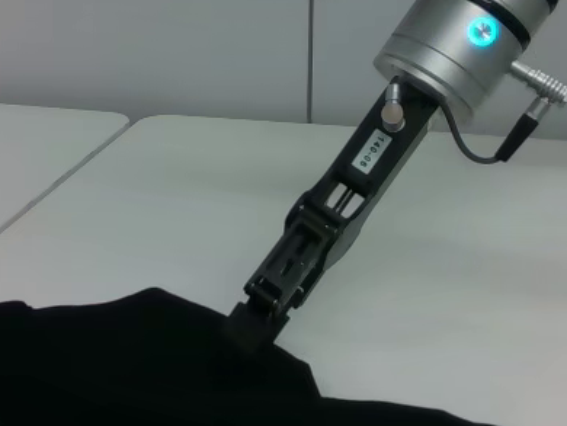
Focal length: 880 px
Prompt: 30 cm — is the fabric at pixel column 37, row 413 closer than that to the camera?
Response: No.

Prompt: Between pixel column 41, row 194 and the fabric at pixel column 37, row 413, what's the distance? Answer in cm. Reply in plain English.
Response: My estimate is 28.2 cm.

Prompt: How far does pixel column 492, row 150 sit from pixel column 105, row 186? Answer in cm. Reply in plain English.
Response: Roughly 31.2 cm.

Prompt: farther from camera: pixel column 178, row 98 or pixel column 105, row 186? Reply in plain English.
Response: It's pixel column 178, row 98.

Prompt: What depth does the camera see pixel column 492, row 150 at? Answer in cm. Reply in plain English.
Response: The camera is 73.5 cm from pixel column 492, row 150.

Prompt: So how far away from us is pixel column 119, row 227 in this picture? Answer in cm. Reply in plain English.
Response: It's 59.9 cm away.

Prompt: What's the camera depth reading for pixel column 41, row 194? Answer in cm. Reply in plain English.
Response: 65.0 cm, roughly.

